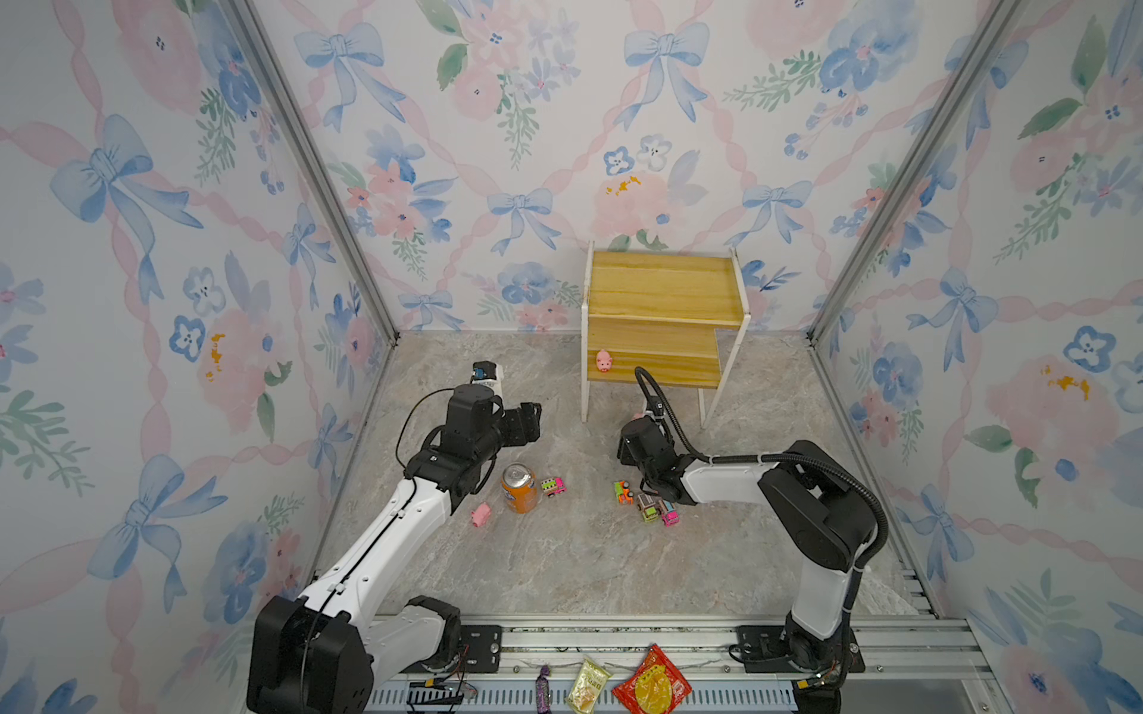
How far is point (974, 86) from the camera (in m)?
0.767
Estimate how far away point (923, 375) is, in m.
0.895
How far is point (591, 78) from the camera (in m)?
0.800
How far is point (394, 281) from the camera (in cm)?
113.7
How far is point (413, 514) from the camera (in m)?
0.516
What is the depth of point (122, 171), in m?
0.506
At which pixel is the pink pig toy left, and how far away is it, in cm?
(483, 512), 89.1 cm
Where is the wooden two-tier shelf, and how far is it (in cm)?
(654, 318), 79.8 cm
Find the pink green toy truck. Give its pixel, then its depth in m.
(555, 485), 0.918 m
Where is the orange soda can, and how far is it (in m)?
(518, 486), 0.834 m
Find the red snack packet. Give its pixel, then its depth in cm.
(656, 676), 71.8 cm
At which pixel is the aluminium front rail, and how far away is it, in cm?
(727, 667), 74.1 cm
